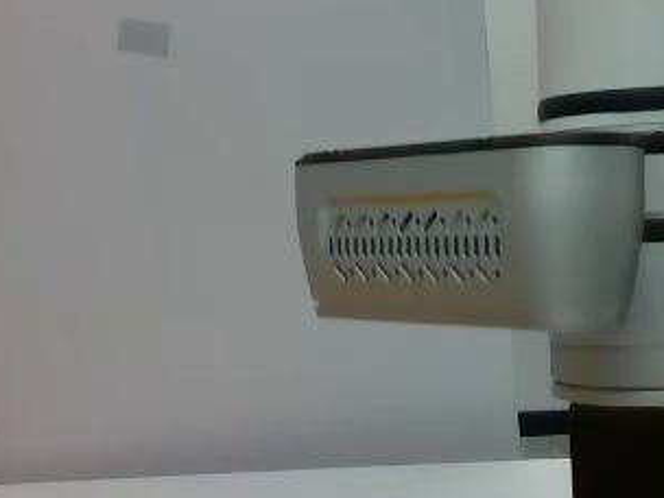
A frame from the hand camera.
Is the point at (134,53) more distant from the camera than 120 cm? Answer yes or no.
no
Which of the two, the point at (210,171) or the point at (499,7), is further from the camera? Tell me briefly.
It's the point at (499,7).
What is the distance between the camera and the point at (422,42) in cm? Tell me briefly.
Close to 77.3 cm.
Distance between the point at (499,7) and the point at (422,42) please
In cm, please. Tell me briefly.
Around 185.2 cm.
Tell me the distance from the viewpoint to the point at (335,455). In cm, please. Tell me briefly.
Close to 83.7 cm.
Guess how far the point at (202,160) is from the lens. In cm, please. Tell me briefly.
Approximately 80.6 cm.
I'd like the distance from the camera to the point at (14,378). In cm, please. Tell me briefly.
I'd estimate 85.3 cm.
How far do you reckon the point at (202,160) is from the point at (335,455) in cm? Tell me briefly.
That's roughly 20.1 cm.
